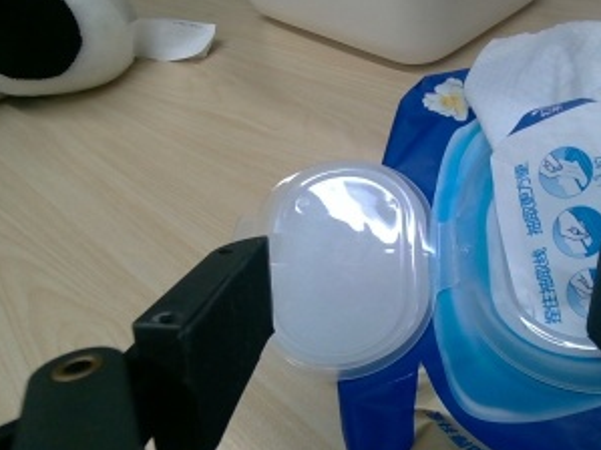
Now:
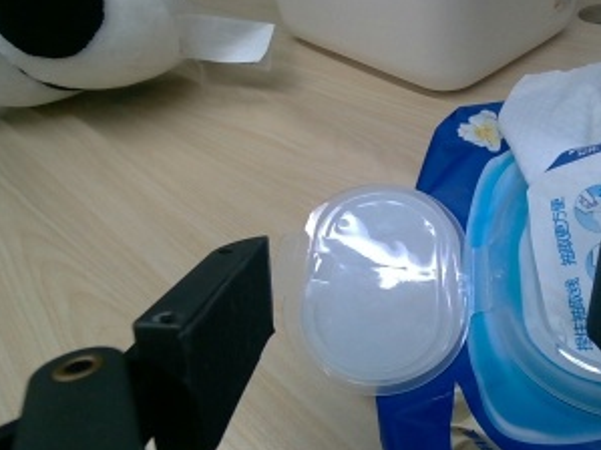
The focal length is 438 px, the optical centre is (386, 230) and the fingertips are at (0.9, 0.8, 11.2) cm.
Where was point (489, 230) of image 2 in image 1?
[456, 202]
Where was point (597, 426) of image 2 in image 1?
[566, 402]
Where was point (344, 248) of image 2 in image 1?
[304, 228]
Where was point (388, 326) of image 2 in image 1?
[351, 308]
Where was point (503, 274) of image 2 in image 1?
[470, 248]
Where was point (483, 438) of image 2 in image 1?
[447, 420]
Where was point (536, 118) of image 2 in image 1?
[503, 83]
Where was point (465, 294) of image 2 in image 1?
[431, 271]
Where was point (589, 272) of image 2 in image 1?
[557, 242]
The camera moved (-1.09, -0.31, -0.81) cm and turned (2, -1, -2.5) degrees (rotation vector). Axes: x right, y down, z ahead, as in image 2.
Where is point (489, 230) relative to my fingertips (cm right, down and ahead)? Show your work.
Same point in image 1: (456, 202)
Lens distortion: small
Corrected for the turn = (456, 202) rotated by (-2, 1, 2.5) degrees = (465, 221)
Shift in x = 465 - 489 = -24 px
Pixels from centre = 465 - 386 = 79 px
Depth = (focal length * move right - pixels from centre * move ahead) / shift = (438 * (-1.09) - 79 * (-0.81)) / (-24) = (-477.42 - (-63.99)) / (-24) = -413.43 / (-24) = 17.2 cm
Right of the camera = (x - centre x) * depth / focal length = (489 - 386) * 17.2 / 438 = 4.0 cm
Down from the camera = (y - centre y) * depth / focal length = (230 - 230) * 17.2 / 438 = 0.0 cm
Offset = (right, down, depth) - fingertips = (4.0, 0.0, 17.2) - (0.9, 0.8, 11.2) = (3.1, -0.8, 6.0) cm
Between the fingers? no
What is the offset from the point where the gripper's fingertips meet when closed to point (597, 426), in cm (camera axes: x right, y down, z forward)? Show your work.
Same point in image 1: (566, 402)
Lens distortion: small
Corrected for the turn = (566, 402) rotated by (-2, 1, 2.5) degrees = (570, 429)
Shift in x = 570 - 597 = -27 px
Pixels from centre = 570 - 386 = 184 px
Depth = (focal length * move right - pixels from centre * move ahead) / shift = (438 * (-1.09) - 184 * (-0.81)) / (-27) = (-477.42 - (-149.04)) / (-27) = -328.38 / (-27) = 12.2 cm
Right of the camera = (x - centre x) * depth / focal length = (597 - 386) * 12.2 / 438 = 5.9 cm
Down from the camera = (y - centre y) * depth / focal length = (426 - 230) * 12.2 / 438 = 5.5 cm
Offset = (right, down, depth) - fingertips = (5.9, 5.5, 12.2) - (0.9, 0.8, 11.2) = (5.0, 4.7, 1.0) cm
Between the fingers? no
